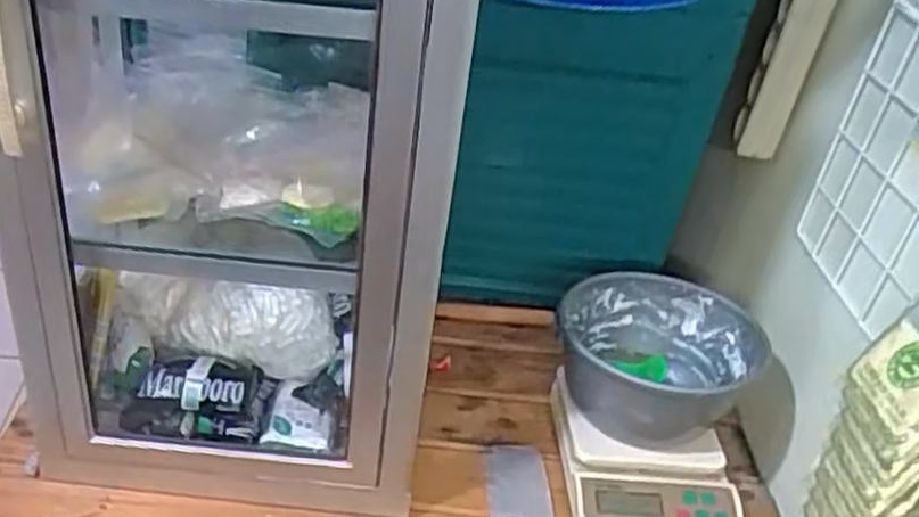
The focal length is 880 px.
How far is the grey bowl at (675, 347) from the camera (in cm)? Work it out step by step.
Edges: (563, 356), (770, 356)
Physical size ≈ 21.5 cm
Size in pixels = 770 - 563 = 207 px
Depth = focal length · physical size / size in pixels = 880 · 21.5 / 207 = 91.4 cm
